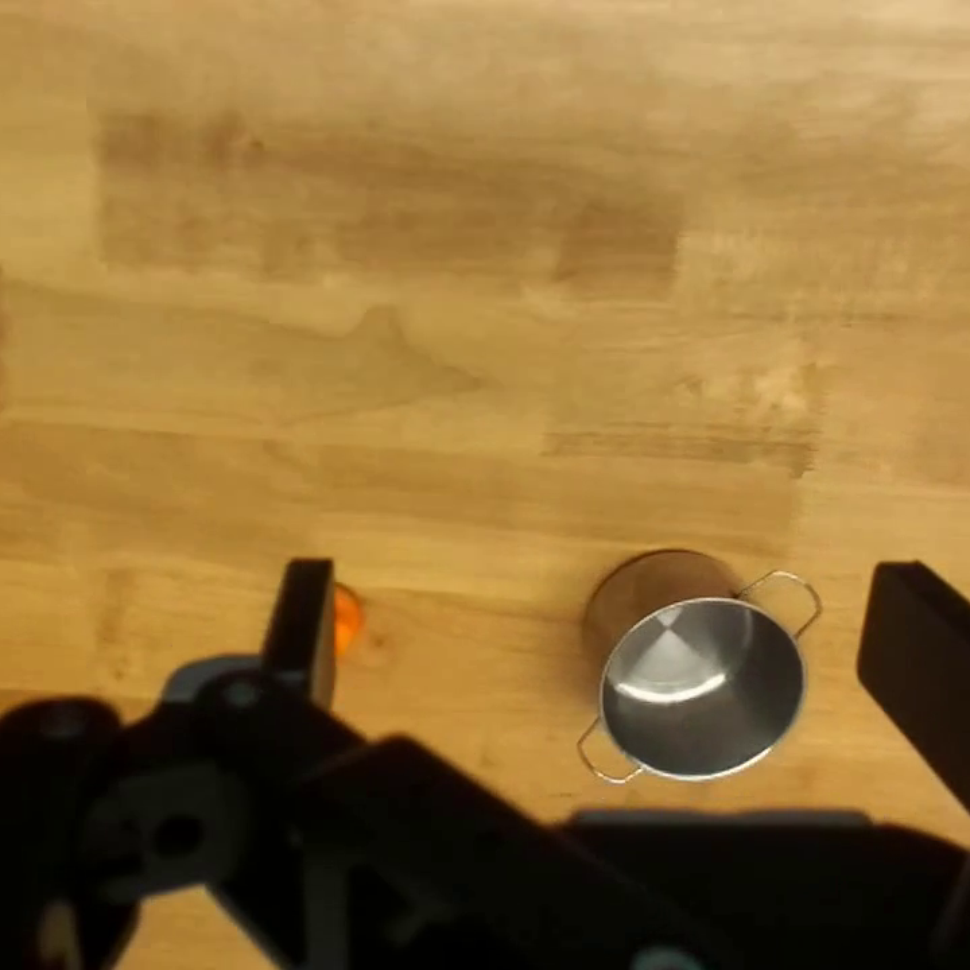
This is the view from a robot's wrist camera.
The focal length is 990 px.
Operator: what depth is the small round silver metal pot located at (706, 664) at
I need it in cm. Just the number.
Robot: 51.3
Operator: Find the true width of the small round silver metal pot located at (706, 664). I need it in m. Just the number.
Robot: 0.098
